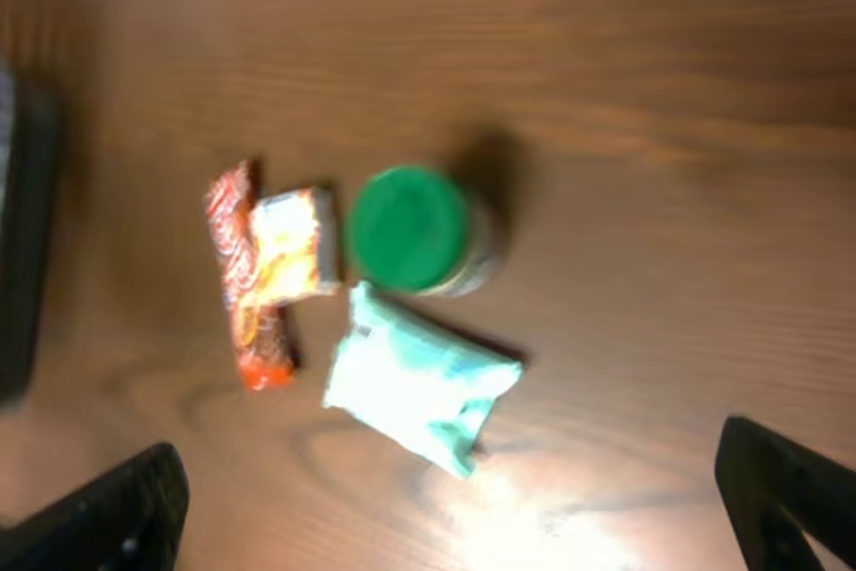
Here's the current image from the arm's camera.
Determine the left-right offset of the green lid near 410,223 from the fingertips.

left by 0.6in

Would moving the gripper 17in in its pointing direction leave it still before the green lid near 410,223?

no

